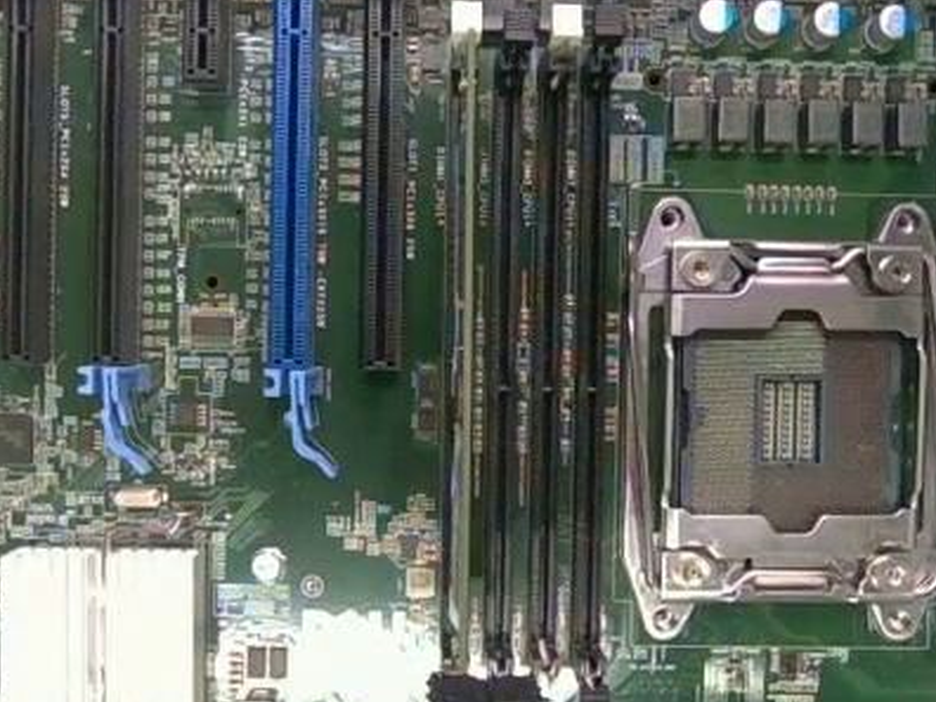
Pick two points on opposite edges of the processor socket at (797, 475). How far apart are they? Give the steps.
Real size ≈ 8.3 cm
Edge pixels: (797, 244), (797, 601)
Size in the image = 601 − 244 = 357 px
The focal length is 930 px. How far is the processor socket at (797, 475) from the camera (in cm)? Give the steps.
Depth = focal length × real size ÷ size in the image = 930 × 8.3 ÷ 357 = 21.6 cm
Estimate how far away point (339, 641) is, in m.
0.219
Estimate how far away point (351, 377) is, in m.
0.219
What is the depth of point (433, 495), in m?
0.219
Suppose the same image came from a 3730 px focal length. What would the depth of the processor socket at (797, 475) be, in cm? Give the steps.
Depth = focal length × real size ÷ size in the image = 3730 × 8.3 ÷ 357 = 86.7 cm
